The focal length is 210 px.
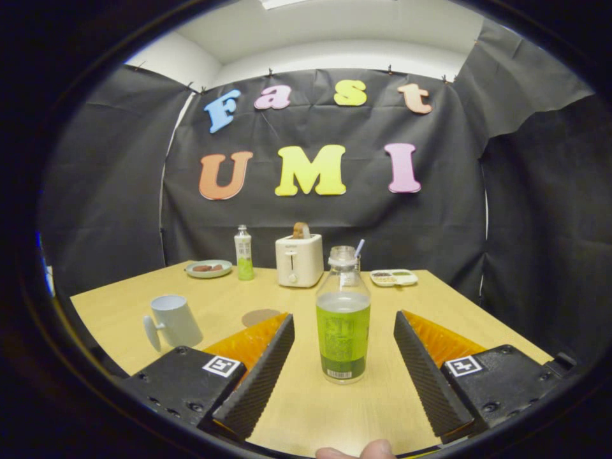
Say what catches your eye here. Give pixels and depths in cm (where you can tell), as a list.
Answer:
- wooden table [475,319]: 25.8 cm
- pale mug [174,320]
- plate [208,268]: 78.6 cm
- flat round brownish coaster [260,315]: 40.9 cm
- slim green bottle [243,253]: 72.1 cm
- white toaster [299,259]: 62.8 cm

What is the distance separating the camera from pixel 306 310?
45.1cm

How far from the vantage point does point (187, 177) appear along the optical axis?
1.03 m

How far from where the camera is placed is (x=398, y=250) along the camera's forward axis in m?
0.84

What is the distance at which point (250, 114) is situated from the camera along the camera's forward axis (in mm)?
989

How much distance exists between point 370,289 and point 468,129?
1.04 meters

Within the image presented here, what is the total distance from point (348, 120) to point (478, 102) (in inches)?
28.31

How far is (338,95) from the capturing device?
0.91 metres

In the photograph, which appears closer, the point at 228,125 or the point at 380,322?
the point at 380,322

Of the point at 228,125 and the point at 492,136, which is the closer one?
the point at 492,136

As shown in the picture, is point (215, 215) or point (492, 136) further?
point (215, 215)

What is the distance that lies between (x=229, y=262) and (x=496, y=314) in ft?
4.04

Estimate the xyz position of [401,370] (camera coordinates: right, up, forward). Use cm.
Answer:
(11.7, -22.3, 19.0)

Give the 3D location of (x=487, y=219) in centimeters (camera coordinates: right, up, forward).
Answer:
(81.1, 5.9, 66.1)

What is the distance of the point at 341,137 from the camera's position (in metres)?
0.91

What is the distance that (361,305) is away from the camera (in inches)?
6.74

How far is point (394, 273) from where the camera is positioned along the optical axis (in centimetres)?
63.8

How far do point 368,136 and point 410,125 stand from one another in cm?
24.3
